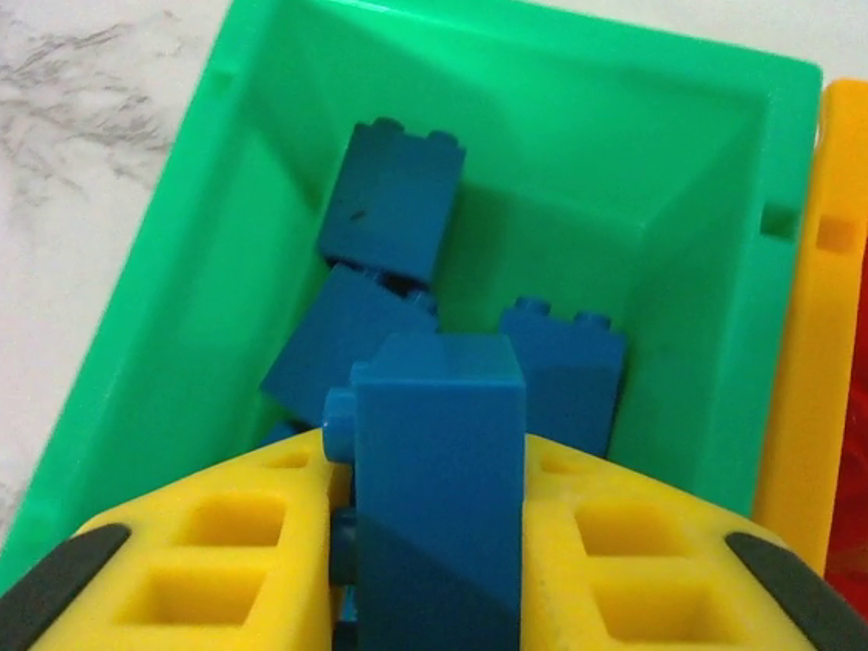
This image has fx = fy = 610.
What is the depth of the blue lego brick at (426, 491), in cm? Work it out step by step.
Physical size ~ 1.9 cm
Edges: (354, 491), (523, 491)
Size in the image = 523 - 354 = 169 px
Depth = focal length * physical size / size in the image = 610 * 1.9 / 169 = 6.9 cm
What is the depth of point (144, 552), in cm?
6.0
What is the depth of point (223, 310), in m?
0.143
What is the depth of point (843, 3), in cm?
20.7
